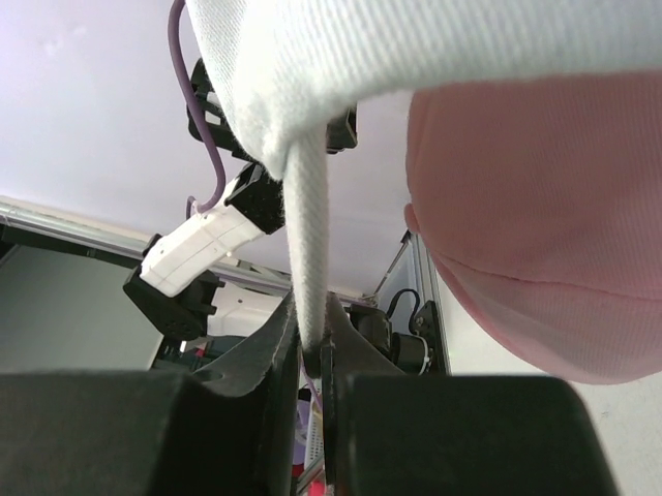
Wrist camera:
Order point 101,328 and point 157,137 by distance to the camera: which is closest?
point 157,137
Say the depth of point 226,217. Answer in cm.
43.4
Estimate, in the real 3D scene, the distance from point 86,273 to point 307,66. Answer in cm.
354.5
